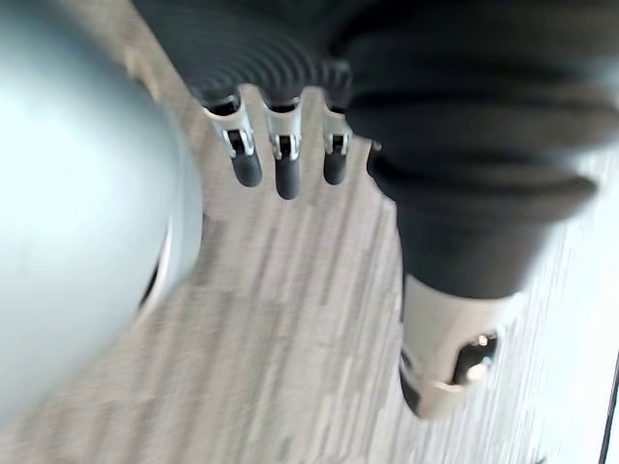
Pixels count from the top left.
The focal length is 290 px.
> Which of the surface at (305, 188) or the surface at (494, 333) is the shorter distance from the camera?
The surface at (494, 333).
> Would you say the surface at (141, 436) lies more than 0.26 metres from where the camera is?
Yes.
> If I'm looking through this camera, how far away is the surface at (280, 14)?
0.063 metres.
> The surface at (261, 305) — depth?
0.686 metres.
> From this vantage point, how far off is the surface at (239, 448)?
0.677 metres.
